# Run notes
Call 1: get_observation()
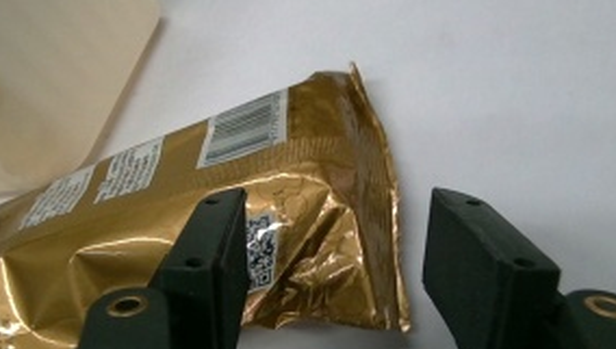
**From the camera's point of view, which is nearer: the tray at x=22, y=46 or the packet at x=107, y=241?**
The packet is nearer the lens.

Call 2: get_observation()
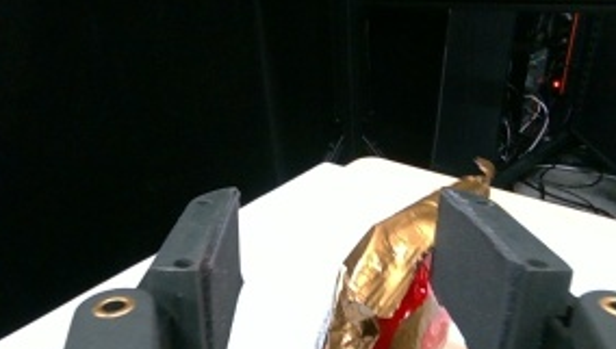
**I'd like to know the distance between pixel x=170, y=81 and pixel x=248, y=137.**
Around 29.9 centimeters.

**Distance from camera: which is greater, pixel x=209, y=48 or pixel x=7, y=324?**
Pixel x=209, y=48 is deeper.

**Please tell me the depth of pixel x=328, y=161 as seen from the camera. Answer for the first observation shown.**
It's about 10.6 centimeters away.

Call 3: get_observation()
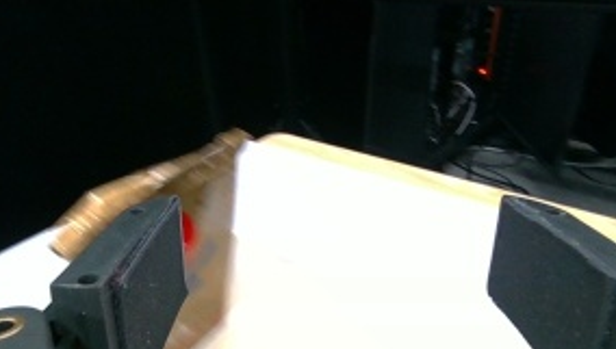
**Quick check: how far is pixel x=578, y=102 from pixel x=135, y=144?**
roughly 132.0 centimeters

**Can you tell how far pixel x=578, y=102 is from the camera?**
Pixel x=578, y=102 sits about 145.5 centimeters away.

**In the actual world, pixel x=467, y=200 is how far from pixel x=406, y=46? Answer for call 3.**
Estimated: 111.9 centimeters.

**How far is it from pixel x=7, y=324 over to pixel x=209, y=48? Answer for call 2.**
They're about 82.5 centimeters apart.

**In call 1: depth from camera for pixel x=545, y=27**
The camera is 15.7 centimeters from pixel x=545, y=27.

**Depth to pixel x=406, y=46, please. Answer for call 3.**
Pixel x=406, y=46 sits about 151.1 centimeters away.

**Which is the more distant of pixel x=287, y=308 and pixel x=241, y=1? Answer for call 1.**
Pixel x=241, y=1 is deeper.

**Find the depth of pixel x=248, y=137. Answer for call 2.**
141.3 centimeters, roughly.

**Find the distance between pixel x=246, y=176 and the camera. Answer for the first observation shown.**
Estimated at 11.4 centimeters.

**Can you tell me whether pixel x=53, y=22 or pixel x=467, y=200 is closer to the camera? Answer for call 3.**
Pixel x=467, y=200, I think.

